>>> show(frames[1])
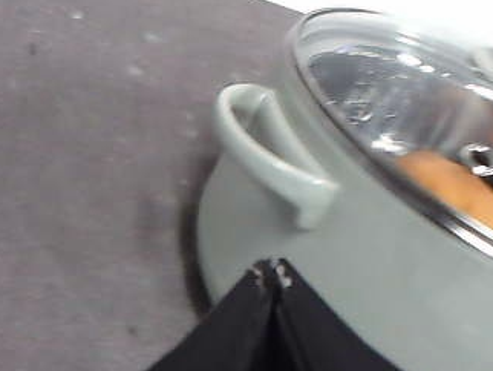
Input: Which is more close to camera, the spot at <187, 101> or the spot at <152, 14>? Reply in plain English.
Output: The closer one is the spot at <187, 101>.
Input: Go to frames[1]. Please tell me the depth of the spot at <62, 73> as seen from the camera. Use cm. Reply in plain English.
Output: Roughly 50.4 cm.
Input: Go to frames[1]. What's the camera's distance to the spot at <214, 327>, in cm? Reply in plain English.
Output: 10.2 cm, roughly.
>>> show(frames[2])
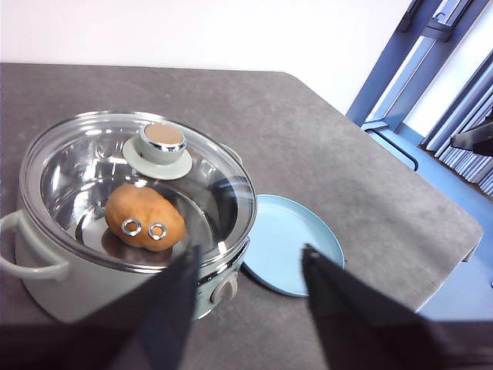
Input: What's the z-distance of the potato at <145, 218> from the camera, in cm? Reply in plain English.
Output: I'd say 38.0 cm.
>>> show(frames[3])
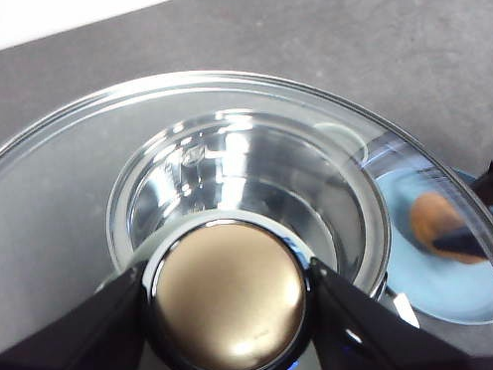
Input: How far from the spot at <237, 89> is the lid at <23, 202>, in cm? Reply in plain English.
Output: Just about 37.1 cm.
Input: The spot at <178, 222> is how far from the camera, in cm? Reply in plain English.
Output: It's roughly 11.9 cm from the lens.
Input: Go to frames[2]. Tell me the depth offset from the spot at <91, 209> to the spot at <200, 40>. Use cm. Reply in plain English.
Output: The spot at <200, 40> sits 49.3 cm further back.
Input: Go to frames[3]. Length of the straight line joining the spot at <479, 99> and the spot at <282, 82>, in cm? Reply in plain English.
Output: ~59.3 cm
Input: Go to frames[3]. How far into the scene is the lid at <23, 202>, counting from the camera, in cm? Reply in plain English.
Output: Maybe 47.7 cm.
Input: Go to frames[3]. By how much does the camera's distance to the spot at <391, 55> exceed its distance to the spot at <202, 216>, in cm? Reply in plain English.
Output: Close to 61.6 cm.
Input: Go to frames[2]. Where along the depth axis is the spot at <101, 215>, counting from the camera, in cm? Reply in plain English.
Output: Estimated at 43.1 cm.
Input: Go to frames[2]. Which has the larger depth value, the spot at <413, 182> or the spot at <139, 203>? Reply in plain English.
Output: That would be the spot at <413, 182>.
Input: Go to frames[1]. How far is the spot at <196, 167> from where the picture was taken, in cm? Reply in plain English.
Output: Close to 47.2 cm.
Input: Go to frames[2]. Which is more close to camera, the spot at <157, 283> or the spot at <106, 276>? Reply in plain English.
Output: The spot at <157, 283>.
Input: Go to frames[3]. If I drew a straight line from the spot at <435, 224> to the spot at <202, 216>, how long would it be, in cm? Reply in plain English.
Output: Best guess: 42.8 cm.
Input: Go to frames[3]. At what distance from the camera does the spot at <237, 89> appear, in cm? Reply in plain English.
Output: That's 19.6 cm.
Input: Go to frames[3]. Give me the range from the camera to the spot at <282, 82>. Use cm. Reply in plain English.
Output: Somewhere near 19.5 cm.
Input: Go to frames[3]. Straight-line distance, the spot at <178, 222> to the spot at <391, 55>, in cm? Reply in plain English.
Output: Best guess: 69.4 cm.
